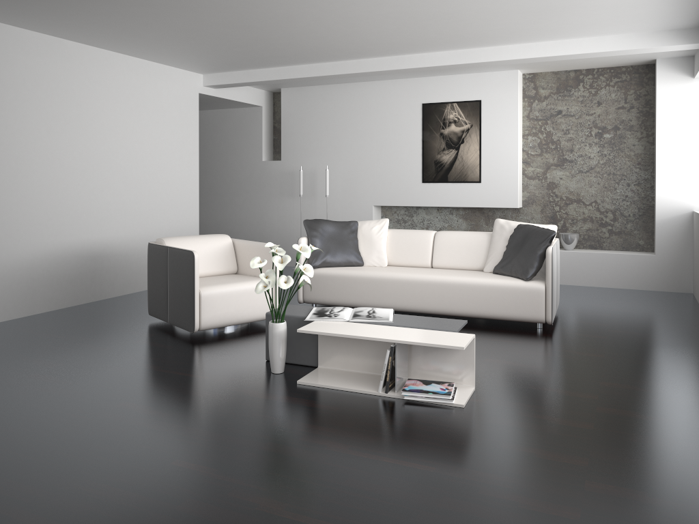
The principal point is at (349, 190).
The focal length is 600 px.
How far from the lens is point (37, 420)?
9.62 feet

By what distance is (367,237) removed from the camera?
19.1ft

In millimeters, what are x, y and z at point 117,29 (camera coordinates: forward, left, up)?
(5238, 2020, 1397)

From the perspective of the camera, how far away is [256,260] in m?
3.52

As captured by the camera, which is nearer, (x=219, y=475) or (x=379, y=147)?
(x=219, y=475)

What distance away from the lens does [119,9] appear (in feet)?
15.2

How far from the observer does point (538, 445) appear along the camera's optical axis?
2.65m

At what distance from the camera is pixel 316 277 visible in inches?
214

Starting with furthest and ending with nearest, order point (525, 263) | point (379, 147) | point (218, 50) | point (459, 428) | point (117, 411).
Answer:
point (379, 147) → point (218, 50) → point (525, 263) → point (117, 411) → point (459, 428)

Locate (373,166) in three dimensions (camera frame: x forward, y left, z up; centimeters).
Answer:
(787, -31, 31)

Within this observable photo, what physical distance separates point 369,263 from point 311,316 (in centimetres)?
199

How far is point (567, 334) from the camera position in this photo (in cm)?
461

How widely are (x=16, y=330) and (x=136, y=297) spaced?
1468mm

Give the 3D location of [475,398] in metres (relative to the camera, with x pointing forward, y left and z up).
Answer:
(3.24, -0.68, -1.12)

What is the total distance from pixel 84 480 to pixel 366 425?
1.24 metres

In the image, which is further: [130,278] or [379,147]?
[379,147]

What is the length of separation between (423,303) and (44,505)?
11.1ft

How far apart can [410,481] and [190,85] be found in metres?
5.80

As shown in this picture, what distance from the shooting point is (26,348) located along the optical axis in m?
4.20

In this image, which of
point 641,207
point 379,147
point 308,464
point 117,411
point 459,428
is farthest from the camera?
point 379,147

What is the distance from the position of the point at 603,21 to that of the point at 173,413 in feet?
14.3

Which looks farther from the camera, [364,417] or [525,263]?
[525,263]

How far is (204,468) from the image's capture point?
244 centimetres
